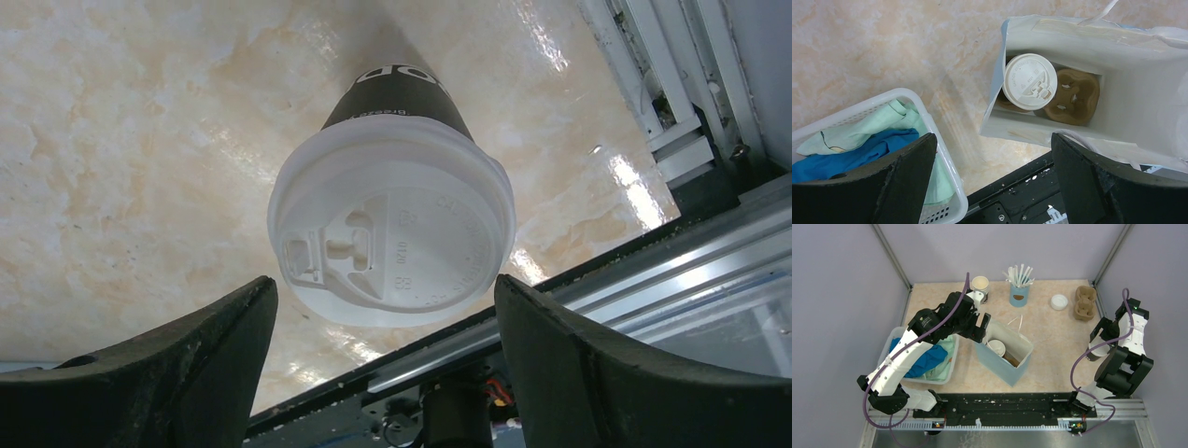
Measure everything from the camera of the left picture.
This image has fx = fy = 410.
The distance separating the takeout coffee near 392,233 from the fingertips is 2 cm.
